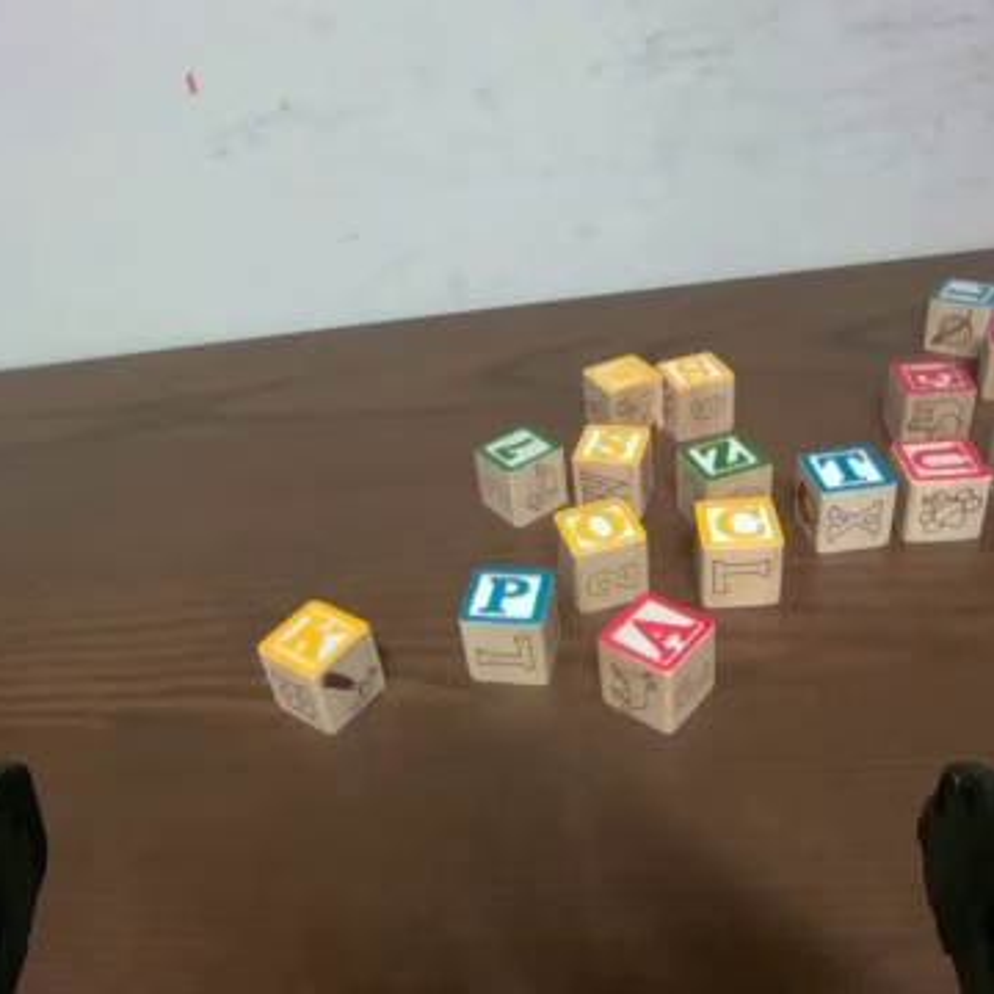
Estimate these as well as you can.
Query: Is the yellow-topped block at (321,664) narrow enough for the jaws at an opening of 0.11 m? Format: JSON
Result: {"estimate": true}
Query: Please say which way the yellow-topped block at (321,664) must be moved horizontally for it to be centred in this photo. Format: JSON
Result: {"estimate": "right"}
